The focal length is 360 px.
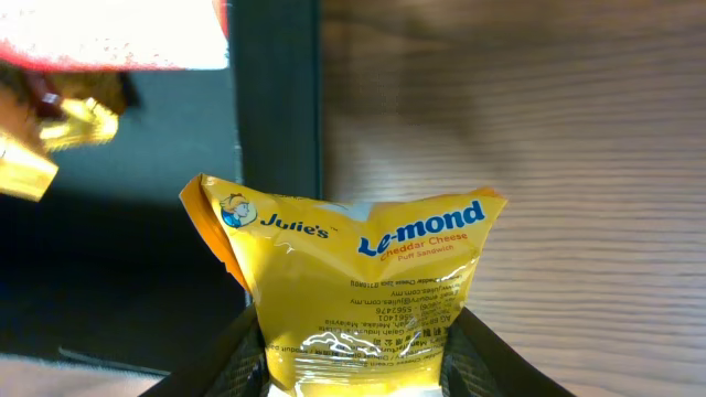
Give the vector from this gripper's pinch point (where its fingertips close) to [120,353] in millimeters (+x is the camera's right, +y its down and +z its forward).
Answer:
(-84, 23, 35)

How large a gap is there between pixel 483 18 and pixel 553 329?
151 mm

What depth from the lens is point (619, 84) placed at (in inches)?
5.70

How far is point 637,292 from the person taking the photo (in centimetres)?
16.6

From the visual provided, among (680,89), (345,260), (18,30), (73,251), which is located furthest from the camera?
(73,251)

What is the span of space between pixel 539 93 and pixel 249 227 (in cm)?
13.6

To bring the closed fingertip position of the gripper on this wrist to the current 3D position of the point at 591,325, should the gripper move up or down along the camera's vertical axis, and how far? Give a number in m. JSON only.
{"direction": "down", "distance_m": 0.029}

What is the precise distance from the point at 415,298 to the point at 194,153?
0.145 m

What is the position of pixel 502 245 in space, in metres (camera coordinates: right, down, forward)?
(0.073, 0.023, 0.171)

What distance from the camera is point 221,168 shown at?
0.590 feet

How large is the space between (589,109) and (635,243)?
0.065m

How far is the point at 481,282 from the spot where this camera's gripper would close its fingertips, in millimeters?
106

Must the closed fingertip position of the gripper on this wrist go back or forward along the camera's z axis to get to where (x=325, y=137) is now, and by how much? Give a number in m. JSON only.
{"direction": "forward", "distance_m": 0.075}

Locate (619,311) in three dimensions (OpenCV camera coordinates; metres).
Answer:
(0.130, 0.055, 0.170)

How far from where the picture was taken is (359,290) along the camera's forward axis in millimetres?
75

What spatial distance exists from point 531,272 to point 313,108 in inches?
5.08

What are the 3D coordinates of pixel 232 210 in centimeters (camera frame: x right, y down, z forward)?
(-2.5, 0.3, 7.7)

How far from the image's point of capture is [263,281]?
77 mm

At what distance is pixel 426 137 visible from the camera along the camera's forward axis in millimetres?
163

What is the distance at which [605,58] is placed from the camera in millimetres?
143

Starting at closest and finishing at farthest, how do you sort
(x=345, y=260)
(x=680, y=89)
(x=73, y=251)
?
(x=345, y=260) < (x=680, y=89) < (x=73, y=251)

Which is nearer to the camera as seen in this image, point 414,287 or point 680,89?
point 414,287

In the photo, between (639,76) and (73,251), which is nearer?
(639,76)

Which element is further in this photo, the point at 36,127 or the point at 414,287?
the point at 36,127

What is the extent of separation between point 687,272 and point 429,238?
0.160 metres

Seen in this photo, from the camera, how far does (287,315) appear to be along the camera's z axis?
0.079 meters

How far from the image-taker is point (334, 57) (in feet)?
0.525
